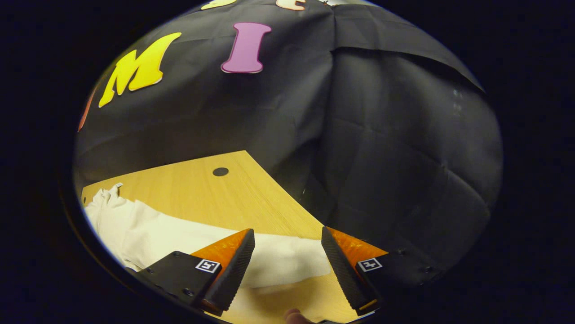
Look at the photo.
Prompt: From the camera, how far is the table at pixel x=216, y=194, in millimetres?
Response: 304 millimetres

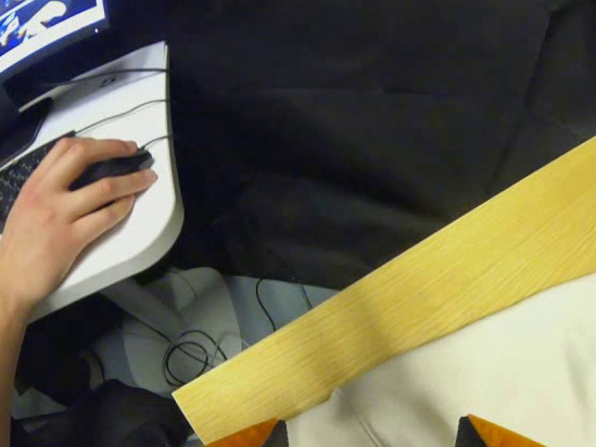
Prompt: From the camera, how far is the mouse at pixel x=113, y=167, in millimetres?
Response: 263 millimetres

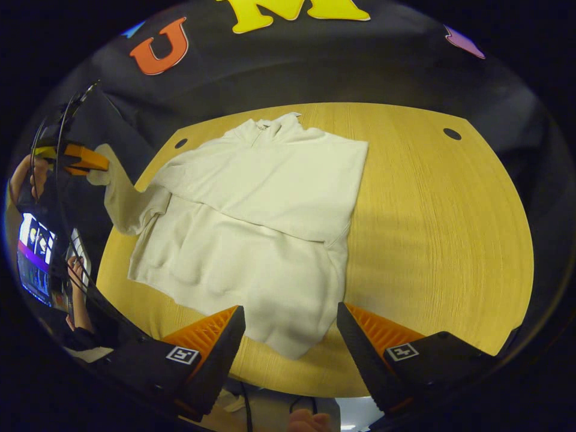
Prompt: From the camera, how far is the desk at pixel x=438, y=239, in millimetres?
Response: 226 millimetres

